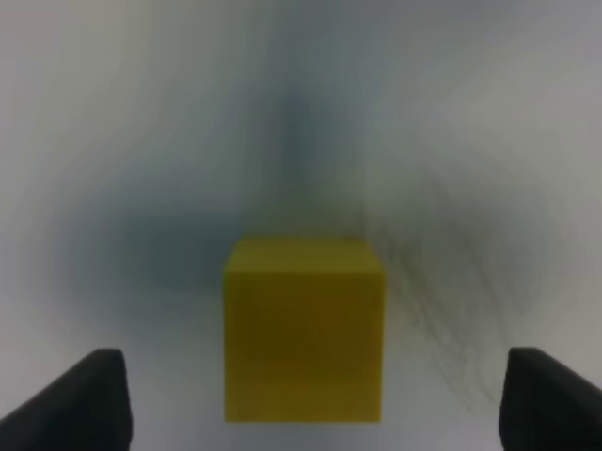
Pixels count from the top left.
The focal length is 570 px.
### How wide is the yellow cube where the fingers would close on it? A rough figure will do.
about 0.04 m

